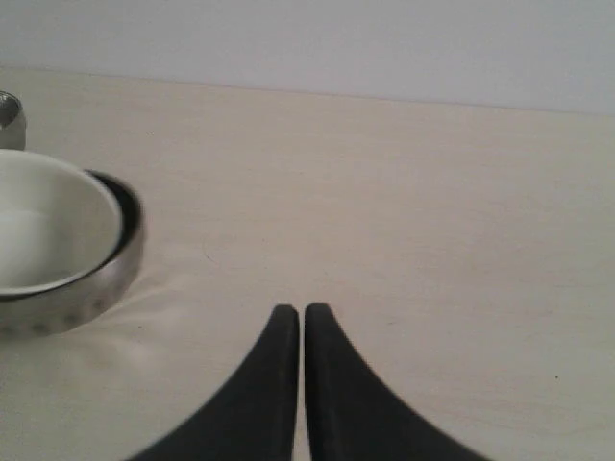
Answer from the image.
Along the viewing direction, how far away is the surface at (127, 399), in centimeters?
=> About 27.9 centimeters from the camera.
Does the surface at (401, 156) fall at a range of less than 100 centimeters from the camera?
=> yes
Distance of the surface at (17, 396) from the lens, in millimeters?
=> I'd say 278 millimeters.
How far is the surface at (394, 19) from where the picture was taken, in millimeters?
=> Roughly 606 millimeters.
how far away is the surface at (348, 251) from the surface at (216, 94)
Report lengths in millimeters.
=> It's about 363 millimeters.
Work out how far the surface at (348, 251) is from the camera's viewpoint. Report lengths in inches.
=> Maybe 15.8 inches.
